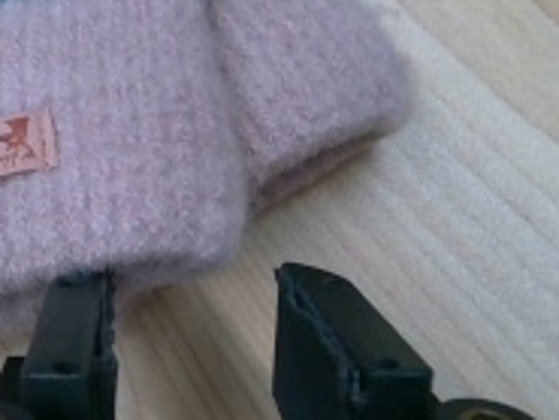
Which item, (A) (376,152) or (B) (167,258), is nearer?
(B) (167,258)

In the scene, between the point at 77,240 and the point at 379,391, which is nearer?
the point at 379,391

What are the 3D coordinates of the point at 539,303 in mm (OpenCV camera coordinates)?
(48, 18, 135)

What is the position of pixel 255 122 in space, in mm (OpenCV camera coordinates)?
(-5, -16, 126)

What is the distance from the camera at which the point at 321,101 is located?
0.129 metres

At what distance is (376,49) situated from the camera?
137 millimetres

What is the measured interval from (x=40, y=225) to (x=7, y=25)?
1.71 inches

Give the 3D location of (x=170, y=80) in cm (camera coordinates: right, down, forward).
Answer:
(-1.9, -2.3, 11.5)

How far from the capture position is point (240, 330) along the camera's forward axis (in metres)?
0.128

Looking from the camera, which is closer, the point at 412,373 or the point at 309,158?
the point at 412,373

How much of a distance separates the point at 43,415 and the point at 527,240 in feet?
0.334

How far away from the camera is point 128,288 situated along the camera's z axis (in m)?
0.097

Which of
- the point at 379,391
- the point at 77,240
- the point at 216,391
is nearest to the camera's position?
the point at 379,391

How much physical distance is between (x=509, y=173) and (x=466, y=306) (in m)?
0.028

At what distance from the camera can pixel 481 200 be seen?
139 millimetres

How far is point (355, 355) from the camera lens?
77 millimetres

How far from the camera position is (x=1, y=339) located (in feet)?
0.349

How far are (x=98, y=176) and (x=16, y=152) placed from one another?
0.049 ft

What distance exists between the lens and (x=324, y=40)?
133 mm

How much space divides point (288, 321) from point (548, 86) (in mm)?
83

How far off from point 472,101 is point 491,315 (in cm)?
4.3

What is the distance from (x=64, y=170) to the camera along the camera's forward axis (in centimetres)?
10.5

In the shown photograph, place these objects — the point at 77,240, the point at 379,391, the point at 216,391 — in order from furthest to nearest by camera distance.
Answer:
the point at 216,391 → the point at 77,240 → the point at 379,391
